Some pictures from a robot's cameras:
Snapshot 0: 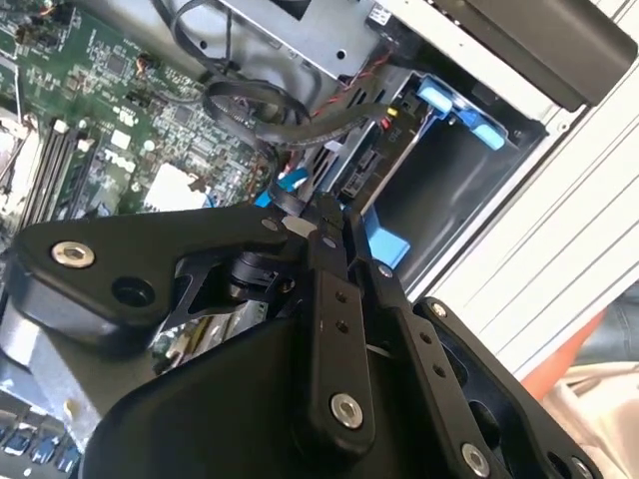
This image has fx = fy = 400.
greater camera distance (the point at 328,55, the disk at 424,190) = the disk at 424,190
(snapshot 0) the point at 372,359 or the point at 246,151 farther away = the point at 246,151
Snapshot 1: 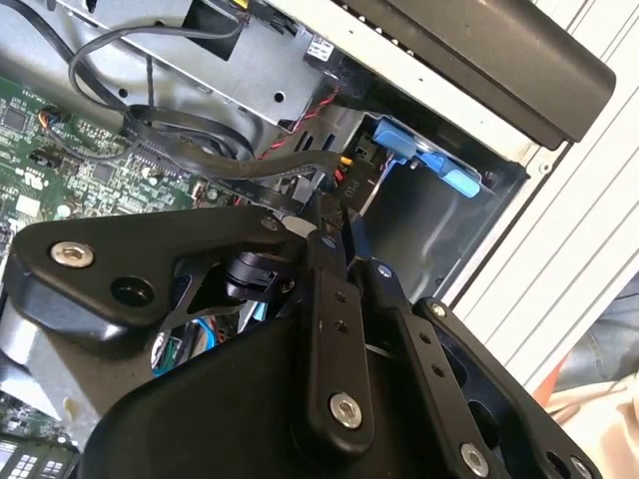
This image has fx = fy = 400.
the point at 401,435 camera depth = 7.3 cm
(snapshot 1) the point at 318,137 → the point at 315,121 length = 1.0 cm
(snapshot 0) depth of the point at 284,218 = 12.6 cm
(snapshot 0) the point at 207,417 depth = 6.0 cm
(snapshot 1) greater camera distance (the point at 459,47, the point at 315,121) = the point at 315,121
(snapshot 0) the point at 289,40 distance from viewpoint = 22.2 cm
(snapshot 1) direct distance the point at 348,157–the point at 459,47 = 5.4 cm
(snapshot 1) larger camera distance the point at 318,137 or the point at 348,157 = the point at 318,137
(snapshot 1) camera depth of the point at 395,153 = 15.6 cm
